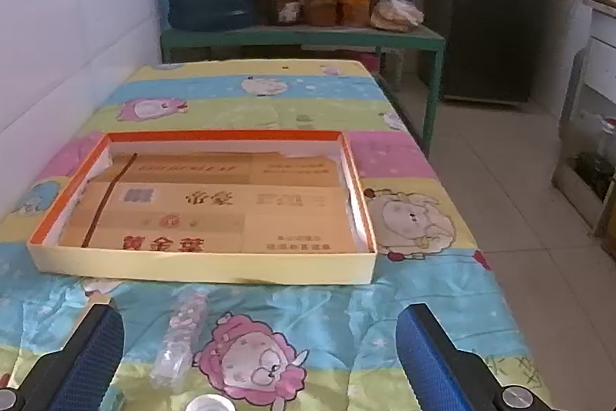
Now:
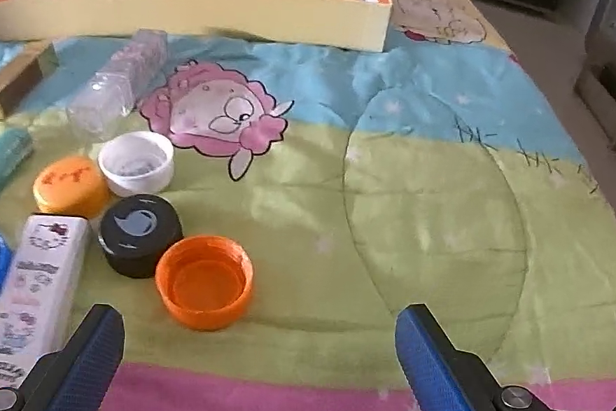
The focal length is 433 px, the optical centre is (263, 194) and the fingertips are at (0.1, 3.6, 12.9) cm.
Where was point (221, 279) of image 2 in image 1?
out of view
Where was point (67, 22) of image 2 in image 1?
[116, 268]
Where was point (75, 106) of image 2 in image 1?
[155, 372]
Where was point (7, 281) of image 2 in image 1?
out of view
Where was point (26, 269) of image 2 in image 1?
out of view
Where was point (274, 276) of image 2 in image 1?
out of view
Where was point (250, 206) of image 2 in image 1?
out of view
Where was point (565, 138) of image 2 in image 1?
[512, 337]
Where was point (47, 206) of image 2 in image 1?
out of view
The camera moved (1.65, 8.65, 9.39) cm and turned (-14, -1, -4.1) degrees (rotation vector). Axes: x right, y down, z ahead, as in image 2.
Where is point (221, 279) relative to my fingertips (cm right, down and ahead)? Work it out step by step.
Same point in image 1: out of view, so can't triangulate
Depth by eye ≈ 14.2 cm
Right of the camera = (x - centre x) · depth / focal length = (221 - 263) · 14.2 / 433 = -1.4 cm
Down from the camera = (y - centre y) · depth / focal length = (279 - 194) · 14.2 / 433 = 2.8 cm
Offset = (right, down, depth) - fingertips = (-1.4, 2.8, 14.2) - (0.1, 3.6, 12.9) = (-1.5, -0.8, 1.3) cm
Would closing now pinch that exact spot? maybe
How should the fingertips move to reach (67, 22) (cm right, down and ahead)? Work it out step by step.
Same point in image 1: (116, 268)
Lens distortion: too large to triangulate
Depth by eye ≈ 25.8 cm
Right of the camera ≈ -13.4 cm
Down from the camera ≈ -11.7 cm
Offset = (right, down, depth) - fingertips = (-13.4, -11.7, 25.8) - (0.1, 3.6, 12.9) = (-13.5, -15.3, 12.9) cm
Would closing now pinch that exact spot? no
